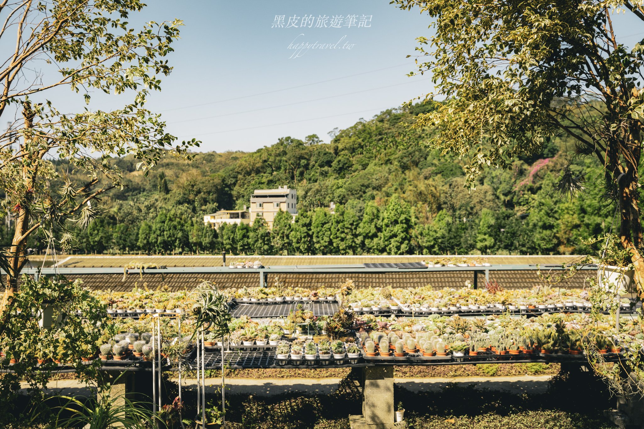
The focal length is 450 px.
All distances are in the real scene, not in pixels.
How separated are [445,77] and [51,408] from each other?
5.61m

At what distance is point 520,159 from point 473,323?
45.3 m

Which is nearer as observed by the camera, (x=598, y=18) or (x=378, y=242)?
(x=598, y=18)

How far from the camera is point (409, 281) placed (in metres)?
12.3

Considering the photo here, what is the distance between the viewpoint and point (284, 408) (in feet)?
22.6

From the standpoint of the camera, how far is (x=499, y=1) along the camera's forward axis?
533 cm

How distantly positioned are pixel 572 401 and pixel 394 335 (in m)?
3.17

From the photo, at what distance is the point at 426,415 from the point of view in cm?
670

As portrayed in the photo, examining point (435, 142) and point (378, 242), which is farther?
point (378, 242)

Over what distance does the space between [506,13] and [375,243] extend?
28.8 metres

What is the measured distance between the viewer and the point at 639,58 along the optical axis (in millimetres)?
4492

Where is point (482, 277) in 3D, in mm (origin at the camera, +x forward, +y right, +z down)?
(11977, 4235, 1664)

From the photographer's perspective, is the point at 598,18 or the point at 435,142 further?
the point at 435,142

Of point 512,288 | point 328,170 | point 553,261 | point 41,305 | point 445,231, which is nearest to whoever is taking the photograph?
point 41,305

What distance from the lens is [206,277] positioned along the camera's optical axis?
1266 centimetres

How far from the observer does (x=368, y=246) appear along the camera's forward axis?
34000mm

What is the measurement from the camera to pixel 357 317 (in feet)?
25.5

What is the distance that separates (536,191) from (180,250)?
109ft

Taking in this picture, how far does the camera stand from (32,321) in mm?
4191

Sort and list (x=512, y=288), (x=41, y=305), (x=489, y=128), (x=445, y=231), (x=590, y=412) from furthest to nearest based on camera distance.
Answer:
1. (x=445, y=231)
2. (x=512, y=288)
3. (x=590, y=412)
4. (x=489, y=128)
5. (x=41, y=305)

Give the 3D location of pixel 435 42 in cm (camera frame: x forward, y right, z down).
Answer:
(583, 146, -221)

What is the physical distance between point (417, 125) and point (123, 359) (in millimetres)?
4982

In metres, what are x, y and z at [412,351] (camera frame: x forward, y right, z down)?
(6.04, 1.20, 1.82)
